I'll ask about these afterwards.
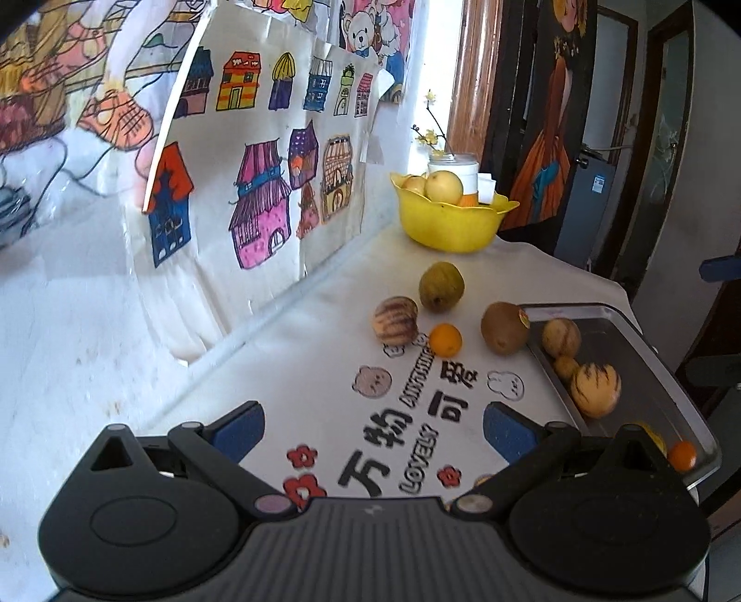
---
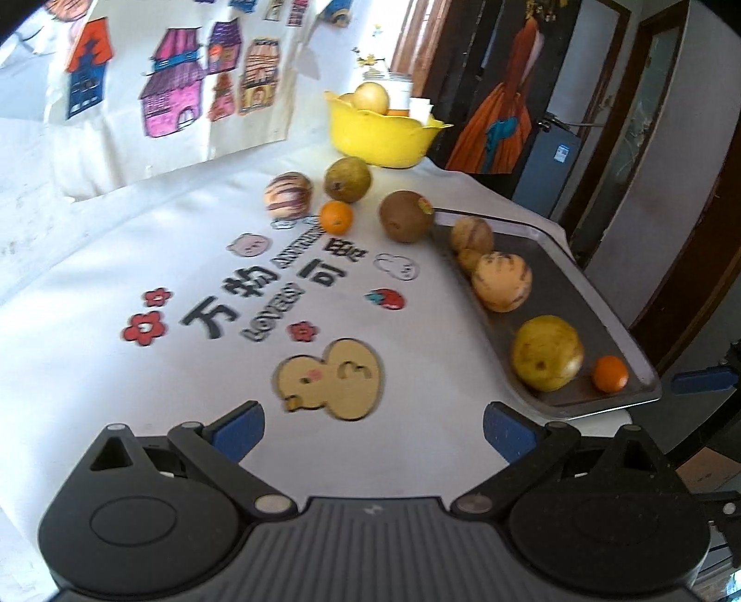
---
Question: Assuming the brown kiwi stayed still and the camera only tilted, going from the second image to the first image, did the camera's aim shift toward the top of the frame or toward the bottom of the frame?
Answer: toward the top of the frame

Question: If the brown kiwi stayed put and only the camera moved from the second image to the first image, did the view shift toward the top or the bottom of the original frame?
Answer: the top

